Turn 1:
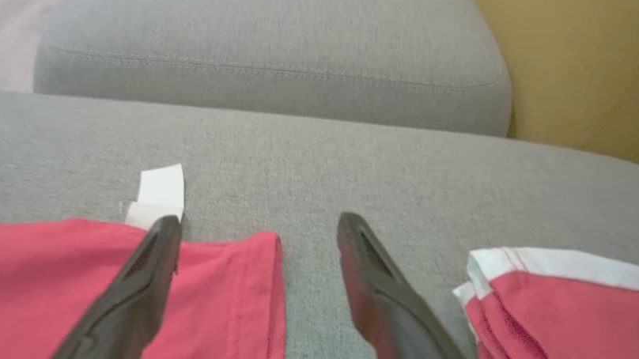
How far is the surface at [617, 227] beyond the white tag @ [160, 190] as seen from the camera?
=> 60 mm.
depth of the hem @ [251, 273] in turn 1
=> 173 mm.
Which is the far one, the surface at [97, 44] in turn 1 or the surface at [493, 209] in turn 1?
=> The surface at [97, 44] in turn 1.
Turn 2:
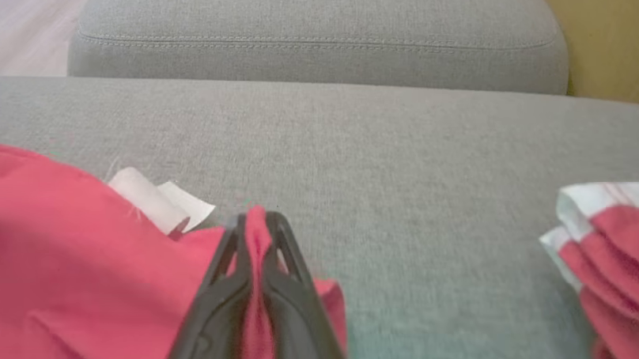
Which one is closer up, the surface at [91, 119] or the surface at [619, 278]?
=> The surface at [619, 278].
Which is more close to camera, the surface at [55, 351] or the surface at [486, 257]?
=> The surface at [55, 351].
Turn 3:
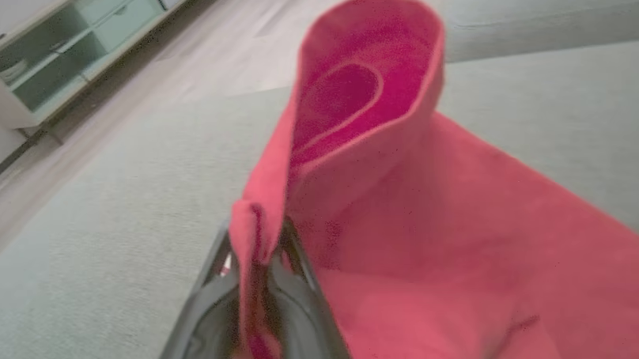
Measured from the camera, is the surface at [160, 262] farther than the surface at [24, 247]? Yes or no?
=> No.
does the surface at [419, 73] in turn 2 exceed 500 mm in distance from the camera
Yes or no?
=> No.
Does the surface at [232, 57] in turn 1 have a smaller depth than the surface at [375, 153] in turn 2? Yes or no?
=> No.
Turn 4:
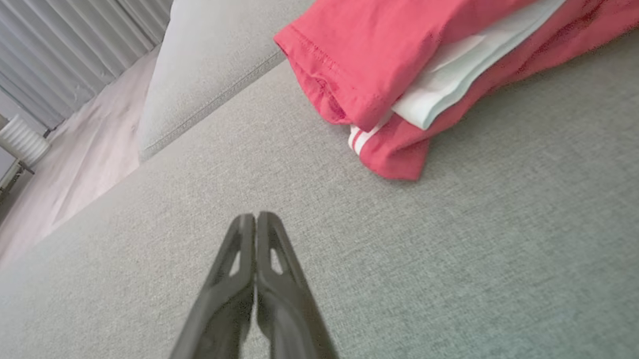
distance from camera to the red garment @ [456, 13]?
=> 188 mm.
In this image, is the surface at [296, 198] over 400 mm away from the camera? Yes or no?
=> No.
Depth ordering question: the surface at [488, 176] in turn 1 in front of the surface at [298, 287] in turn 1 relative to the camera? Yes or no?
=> No.
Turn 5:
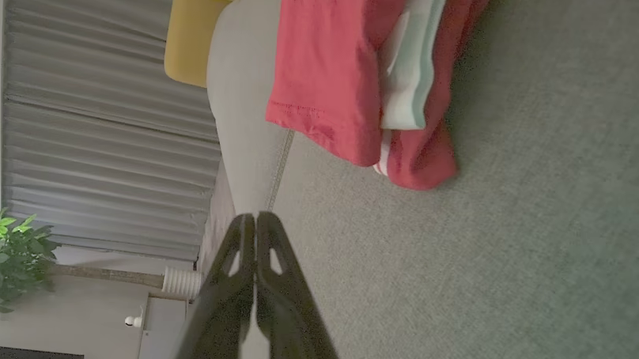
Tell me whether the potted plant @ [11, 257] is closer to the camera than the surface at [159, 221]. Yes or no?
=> Yes.
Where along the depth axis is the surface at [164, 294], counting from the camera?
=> 3080 mm.
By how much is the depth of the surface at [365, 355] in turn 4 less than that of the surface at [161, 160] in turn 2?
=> 31 mm.
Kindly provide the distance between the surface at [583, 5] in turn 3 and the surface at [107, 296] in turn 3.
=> 524 mm.
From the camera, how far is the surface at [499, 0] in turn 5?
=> 183 mm.
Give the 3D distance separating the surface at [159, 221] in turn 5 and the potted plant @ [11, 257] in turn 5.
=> 1464 mm.
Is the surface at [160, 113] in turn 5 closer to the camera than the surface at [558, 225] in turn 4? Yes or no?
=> No.
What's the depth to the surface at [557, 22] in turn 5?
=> 157 mm.
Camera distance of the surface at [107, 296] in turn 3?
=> 282 mm.
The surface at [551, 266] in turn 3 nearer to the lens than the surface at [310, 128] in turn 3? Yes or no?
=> No.
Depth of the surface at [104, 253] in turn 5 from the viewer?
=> 3819 mm.
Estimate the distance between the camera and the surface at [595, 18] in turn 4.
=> 198 mm.
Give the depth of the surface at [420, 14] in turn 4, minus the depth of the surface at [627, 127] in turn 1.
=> -193 mm.
